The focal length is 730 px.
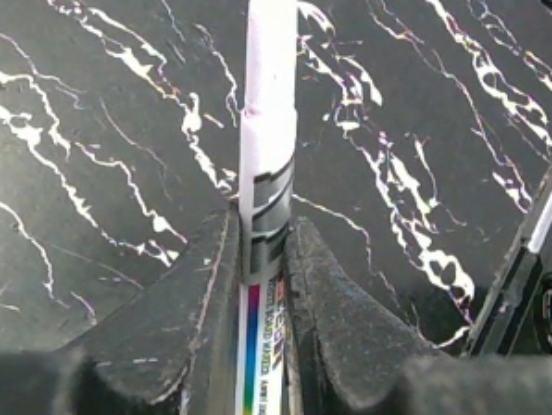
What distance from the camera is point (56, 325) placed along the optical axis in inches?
11.56

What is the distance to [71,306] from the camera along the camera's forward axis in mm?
299

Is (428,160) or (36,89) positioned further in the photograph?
(428,160)

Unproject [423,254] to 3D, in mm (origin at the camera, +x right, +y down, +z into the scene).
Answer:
(84, 26, 419)

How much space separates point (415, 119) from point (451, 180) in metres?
0.044

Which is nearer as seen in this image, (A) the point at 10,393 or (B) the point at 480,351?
(A) the point at 10,393

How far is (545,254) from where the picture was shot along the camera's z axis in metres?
0.473

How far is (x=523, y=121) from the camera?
51.1cm

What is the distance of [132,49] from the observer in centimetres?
34.6

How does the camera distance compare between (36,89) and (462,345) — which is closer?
(36,89)

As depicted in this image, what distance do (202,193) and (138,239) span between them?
42 mm

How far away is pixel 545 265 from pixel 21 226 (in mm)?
327

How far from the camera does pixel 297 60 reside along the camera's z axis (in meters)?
0.405

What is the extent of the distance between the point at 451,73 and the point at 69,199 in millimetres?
280

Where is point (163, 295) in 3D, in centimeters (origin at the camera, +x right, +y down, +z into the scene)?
(-1.6, 1.2, 10.2)

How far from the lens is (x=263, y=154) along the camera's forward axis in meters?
0.132

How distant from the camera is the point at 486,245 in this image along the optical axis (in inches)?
17.81

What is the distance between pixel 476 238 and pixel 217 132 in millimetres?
184

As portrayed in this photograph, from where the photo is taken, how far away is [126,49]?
0.344m

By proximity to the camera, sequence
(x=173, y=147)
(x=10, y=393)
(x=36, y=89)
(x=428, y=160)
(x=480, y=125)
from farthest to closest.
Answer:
(x=480, y=125), (x=428, y=160), (x=173, y=147), (x=36, y=89), (x=10, y=393)

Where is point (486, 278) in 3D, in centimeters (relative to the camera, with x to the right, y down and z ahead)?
(12.7, 4.2, 44.4)

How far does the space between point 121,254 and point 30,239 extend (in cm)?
3.9

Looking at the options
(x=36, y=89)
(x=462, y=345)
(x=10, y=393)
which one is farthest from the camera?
(x=462, y=345)
